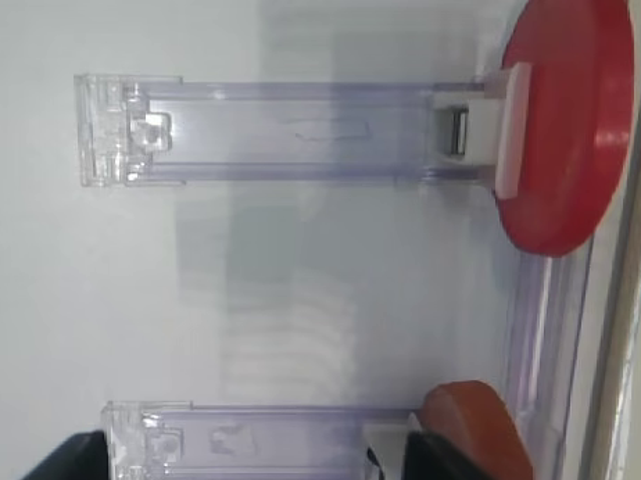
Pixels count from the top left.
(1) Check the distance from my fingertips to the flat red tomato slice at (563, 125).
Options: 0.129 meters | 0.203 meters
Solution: 0.129 meters
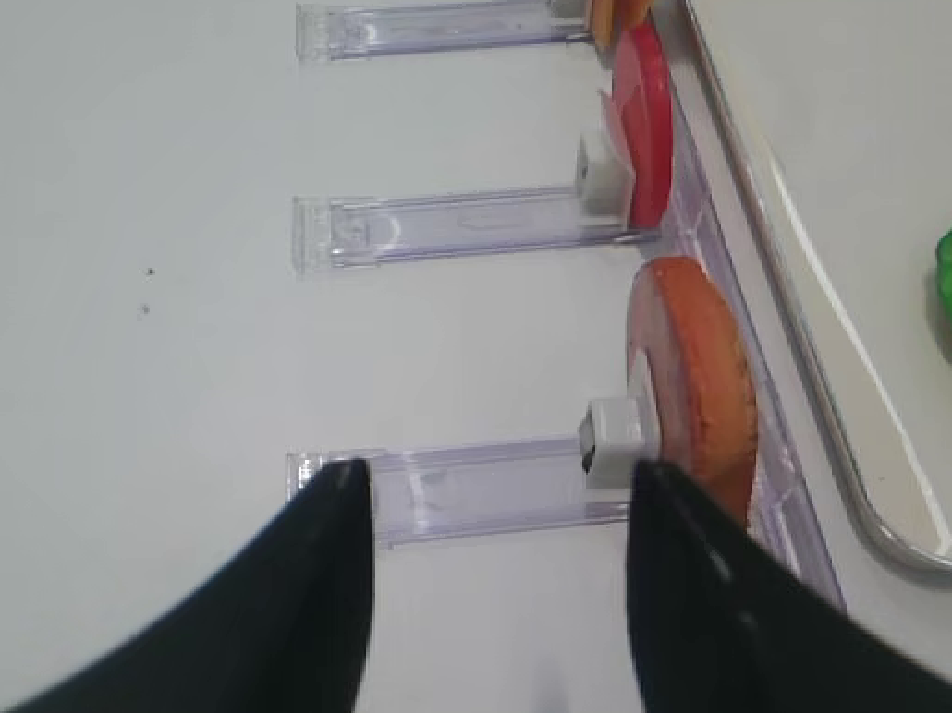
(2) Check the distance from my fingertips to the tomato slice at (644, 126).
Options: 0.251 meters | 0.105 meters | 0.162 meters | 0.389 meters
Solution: 0.251 meters
